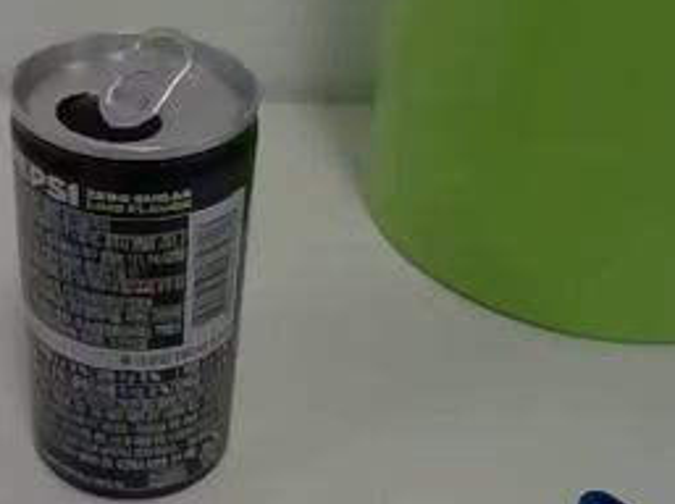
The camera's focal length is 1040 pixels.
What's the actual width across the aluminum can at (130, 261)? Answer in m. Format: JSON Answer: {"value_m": 0.050}
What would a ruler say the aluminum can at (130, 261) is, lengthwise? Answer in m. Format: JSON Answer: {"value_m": 0.113}
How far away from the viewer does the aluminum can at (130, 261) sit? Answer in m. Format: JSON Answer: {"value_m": 0.211}
